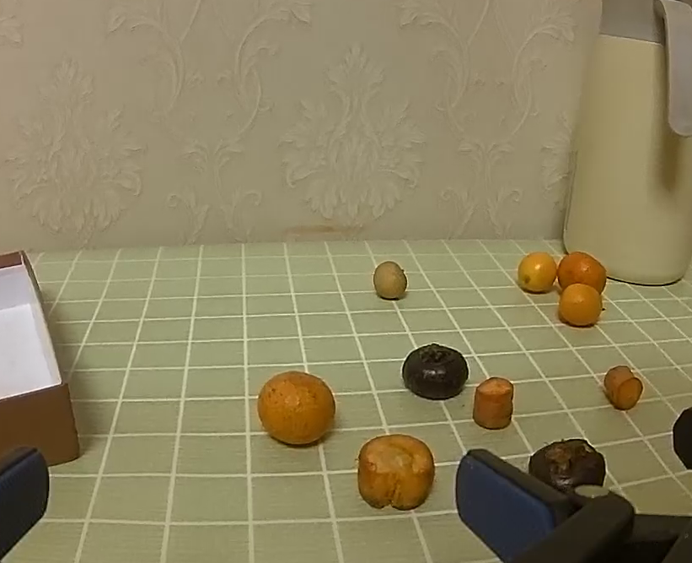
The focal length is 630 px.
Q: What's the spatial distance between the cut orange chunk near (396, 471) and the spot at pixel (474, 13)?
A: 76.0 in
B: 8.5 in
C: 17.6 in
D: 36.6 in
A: C
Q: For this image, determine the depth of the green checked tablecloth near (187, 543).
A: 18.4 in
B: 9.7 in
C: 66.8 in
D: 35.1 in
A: B
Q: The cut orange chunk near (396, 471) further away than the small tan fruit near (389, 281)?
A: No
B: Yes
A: A
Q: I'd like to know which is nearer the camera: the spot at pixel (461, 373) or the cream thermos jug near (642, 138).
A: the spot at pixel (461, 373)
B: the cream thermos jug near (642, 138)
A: A
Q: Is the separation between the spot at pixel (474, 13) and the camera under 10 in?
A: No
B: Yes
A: A
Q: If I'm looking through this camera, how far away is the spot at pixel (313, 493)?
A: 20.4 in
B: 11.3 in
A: B
